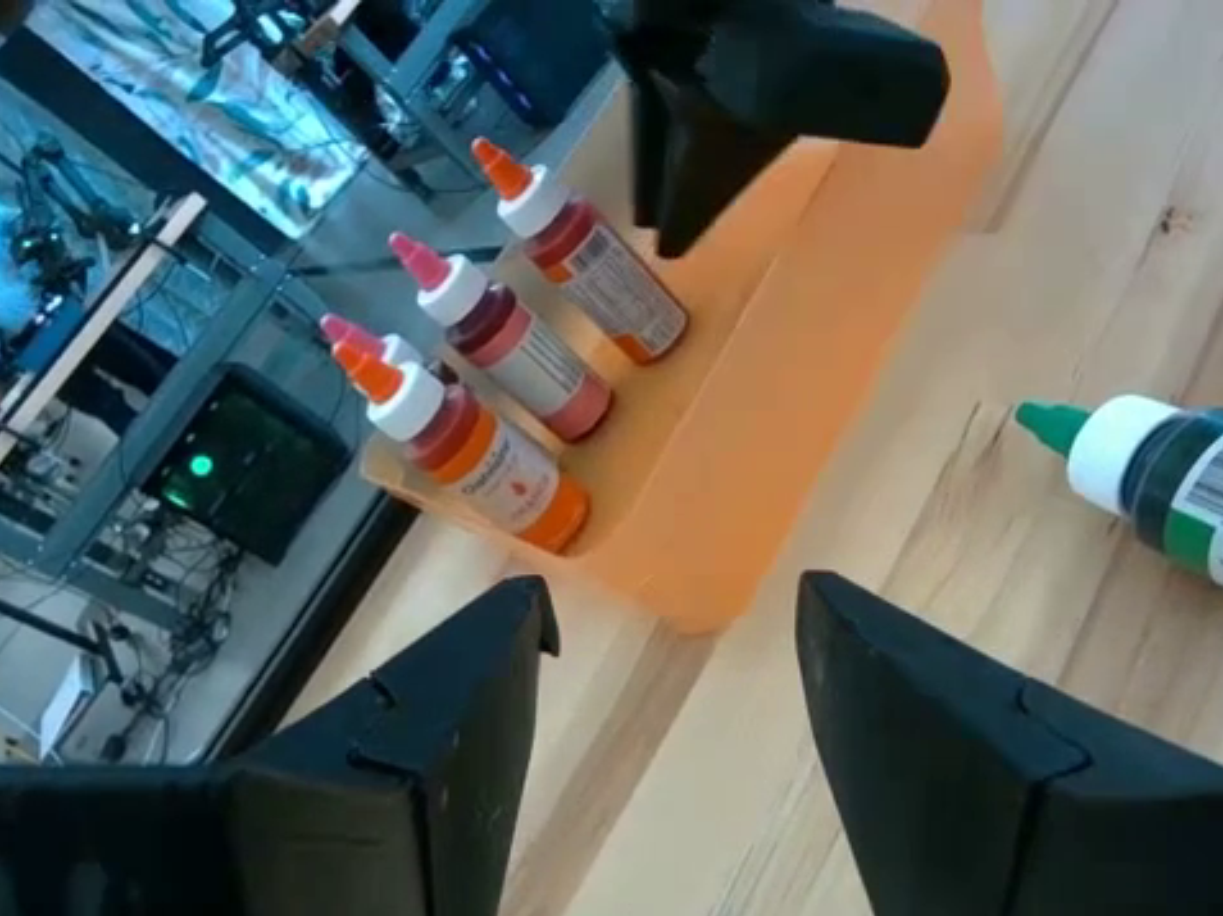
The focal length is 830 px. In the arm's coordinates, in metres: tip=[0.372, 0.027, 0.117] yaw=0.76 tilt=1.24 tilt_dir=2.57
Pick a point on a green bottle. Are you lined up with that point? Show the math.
Green bottle: pixel (1208, 488)
Spot straight below the gripper: (988, 900)
Offset right in the image ≈ 0.075 m
Offset up in the image ≈ 0.051 m
Image right, in the arm's axes = (cos(yaw), sin(yaw)) = (cos(0.76), sin(0.76)) = (0.725, 0.689)
Image up, in the arm's axes = (-sin(yaw), cos(yaw)) = (-0.689, 0.725)
Move = offset right * image right + offset up * image up = 0.075 * (0.725, 0.689) + 0.051 * (-0.689, 0.725) = (0.019, 0.089) m
Goal = tip + move = (0.372, 0.027) + (0.019, 0.089) = (0.391, 0.116) m
Length of the move = sqrt(0.019^2 + 0.089^2) = 0.091 m
Lined up (within 0.02 m)? 0.091 >= 0.02, so no
